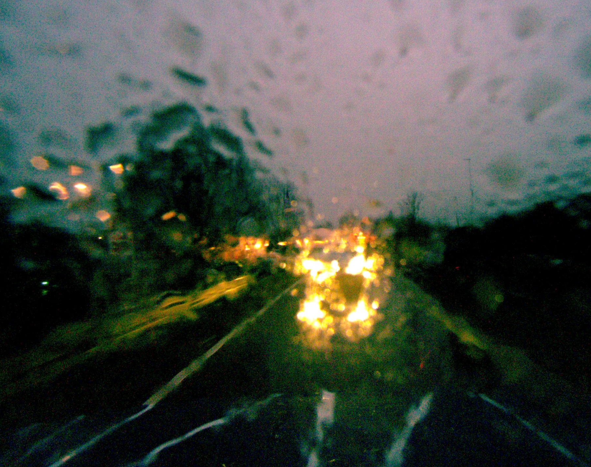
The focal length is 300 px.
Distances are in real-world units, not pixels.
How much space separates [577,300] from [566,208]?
15.1 ft

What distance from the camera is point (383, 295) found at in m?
8.69

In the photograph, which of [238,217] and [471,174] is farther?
[471,174]

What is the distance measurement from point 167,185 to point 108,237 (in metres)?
14.7

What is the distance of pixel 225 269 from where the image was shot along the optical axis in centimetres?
3447

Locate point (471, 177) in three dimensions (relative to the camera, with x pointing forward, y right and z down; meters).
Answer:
(23.32, 14.73, -4.67)

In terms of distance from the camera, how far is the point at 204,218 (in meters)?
10.4

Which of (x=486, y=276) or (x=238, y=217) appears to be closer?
(x=486, y=276)

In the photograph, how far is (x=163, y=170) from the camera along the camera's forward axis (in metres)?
11.0

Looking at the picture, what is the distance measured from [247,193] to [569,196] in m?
15.7

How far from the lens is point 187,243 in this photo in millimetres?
11916

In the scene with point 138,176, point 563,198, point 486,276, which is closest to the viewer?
point 486,276

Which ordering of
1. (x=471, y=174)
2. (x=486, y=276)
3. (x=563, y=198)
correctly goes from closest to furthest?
(x=486, y=276)
(x=563, y=198)
(x=471, y=174)

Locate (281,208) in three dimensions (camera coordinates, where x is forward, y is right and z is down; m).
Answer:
(23.74, -0.93, -1.96)

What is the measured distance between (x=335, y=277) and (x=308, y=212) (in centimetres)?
1475

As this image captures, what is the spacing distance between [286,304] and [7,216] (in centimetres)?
570

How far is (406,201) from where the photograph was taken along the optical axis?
14.5 meters

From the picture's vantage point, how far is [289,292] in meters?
9.89

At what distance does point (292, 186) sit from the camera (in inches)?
965

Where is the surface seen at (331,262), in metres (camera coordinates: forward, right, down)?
(9.86, 1.24, 0.96)

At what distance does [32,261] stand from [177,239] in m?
8.00

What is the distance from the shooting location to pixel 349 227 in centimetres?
4602

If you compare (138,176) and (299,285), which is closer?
(138,176)
